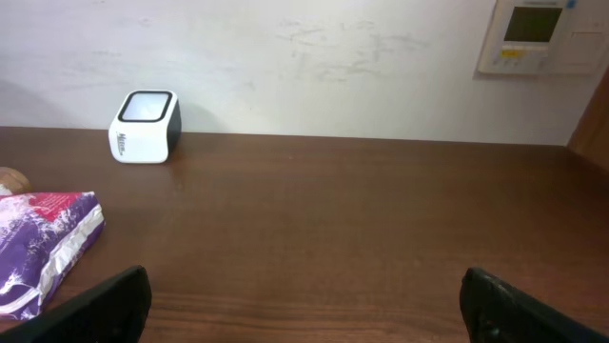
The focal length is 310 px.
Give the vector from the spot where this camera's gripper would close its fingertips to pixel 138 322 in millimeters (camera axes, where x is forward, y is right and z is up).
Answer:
(-6, -47, -9)

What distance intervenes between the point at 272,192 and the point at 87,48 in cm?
43.9

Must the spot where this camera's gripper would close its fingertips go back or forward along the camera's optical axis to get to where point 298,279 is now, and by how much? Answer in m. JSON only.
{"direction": "forward", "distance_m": 0.217}

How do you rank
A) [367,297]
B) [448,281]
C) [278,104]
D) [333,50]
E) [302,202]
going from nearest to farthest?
1. [367,297]
2. [448,281]
3. [302,202]
4. [333,50]
5. [278,104]

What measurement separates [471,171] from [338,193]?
0.845 feet

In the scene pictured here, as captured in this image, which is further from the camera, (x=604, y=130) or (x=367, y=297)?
(x=604, y=130)

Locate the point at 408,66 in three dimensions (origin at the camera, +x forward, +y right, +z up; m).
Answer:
(0.567, 0.197, 0.192)

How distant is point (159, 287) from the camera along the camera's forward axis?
0.970 feet

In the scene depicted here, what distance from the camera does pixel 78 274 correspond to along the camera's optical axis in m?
0.305

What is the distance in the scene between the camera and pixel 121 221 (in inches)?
14.89

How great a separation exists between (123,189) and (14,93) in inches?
14.78

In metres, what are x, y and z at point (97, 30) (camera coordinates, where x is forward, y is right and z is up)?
(0.534, -0.357, 0.245)

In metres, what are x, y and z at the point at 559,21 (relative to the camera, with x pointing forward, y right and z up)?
(0.523, 0.440, 0.255)

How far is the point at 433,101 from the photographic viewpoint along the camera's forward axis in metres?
0.600

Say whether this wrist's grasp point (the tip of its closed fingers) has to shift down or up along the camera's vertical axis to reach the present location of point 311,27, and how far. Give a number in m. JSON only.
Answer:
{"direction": "up", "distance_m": 0.283}

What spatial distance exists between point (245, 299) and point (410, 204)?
0.265 metres

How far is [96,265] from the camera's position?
31.7 centimetres

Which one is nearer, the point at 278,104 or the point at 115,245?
the point at 115,245

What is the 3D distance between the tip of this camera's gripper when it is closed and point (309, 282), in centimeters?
22.8

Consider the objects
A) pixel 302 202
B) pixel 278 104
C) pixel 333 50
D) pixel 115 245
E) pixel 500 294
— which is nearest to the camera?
pixel 500 294

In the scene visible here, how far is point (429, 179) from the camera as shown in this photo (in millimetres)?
500

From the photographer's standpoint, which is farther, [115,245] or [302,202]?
[302,202]

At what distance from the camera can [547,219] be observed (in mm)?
422

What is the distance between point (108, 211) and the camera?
396 millimetres

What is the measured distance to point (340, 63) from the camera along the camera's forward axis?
1.848ft

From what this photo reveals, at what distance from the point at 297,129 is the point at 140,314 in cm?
55.4

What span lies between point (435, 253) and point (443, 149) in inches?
12.52
